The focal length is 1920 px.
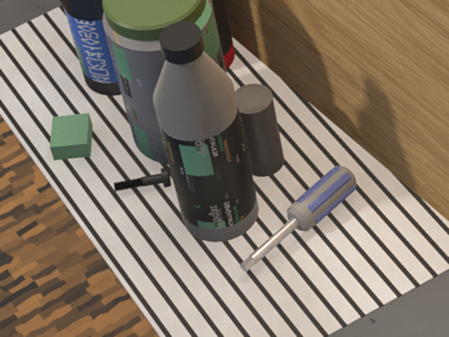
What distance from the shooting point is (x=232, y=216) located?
1.431 meters

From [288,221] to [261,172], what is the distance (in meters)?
0.067

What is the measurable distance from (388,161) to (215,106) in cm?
17.5

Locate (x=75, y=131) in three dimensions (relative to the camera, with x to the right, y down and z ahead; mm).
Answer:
(-119, -29, 1530)

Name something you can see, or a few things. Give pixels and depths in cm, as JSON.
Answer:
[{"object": "screwdriver", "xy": [309, 209], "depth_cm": 142.7}, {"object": "bolt", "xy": [145, 181], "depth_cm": 148.8}]

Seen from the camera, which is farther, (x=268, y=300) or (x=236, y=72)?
(x=236, y=72)

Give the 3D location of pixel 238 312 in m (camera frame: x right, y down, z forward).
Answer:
(0.010, 0.105, 1.399)

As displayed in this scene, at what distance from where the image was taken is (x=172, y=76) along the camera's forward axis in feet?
4.411

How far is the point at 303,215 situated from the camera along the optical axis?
142.4 cm

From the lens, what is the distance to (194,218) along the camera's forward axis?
1.436 meters

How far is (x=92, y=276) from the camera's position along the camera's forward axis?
237.5 centimetres

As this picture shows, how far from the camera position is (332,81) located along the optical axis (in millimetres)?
1472

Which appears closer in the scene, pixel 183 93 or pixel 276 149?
pixel 183 93

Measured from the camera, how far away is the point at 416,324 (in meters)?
1.368

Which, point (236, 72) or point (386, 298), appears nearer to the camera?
point (386, 298)

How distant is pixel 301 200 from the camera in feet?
4.695

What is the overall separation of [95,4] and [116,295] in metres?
0.893

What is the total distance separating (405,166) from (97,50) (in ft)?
0.897
